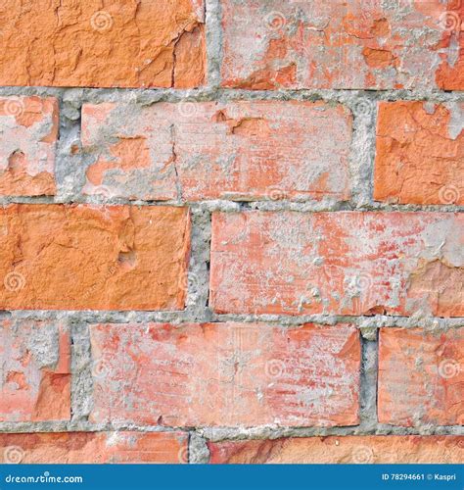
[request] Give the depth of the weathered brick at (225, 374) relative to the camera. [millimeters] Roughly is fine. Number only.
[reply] 977
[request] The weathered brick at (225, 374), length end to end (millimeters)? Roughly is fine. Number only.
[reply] 245
